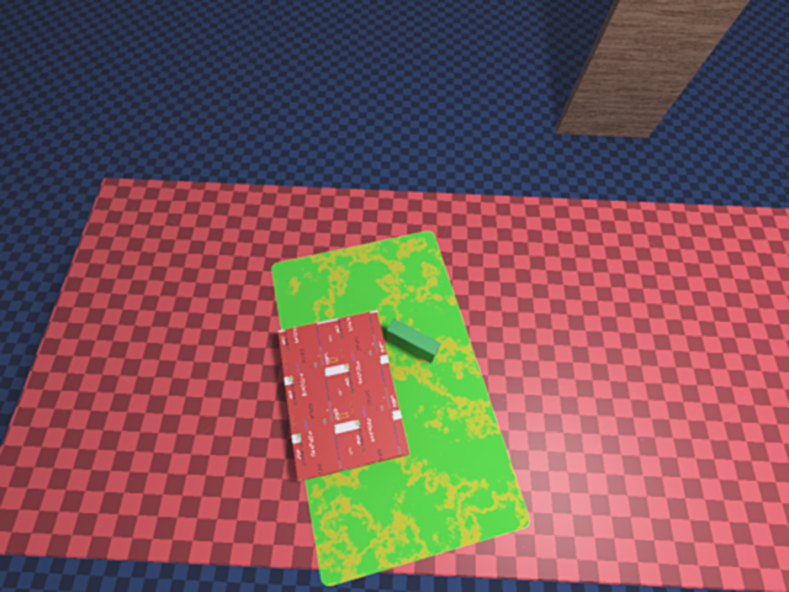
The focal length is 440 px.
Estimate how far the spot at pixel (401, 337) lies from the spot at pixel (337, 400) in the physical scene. About 114 millimetres
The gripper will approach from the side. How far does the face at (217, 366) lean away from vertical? About 90°
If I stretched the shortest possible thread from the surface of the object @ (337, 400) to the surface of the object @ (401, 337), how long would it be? About 6 millimetres
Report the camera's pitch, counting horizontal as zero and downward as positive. About 66°
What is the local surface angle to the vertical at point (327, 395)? About 90°
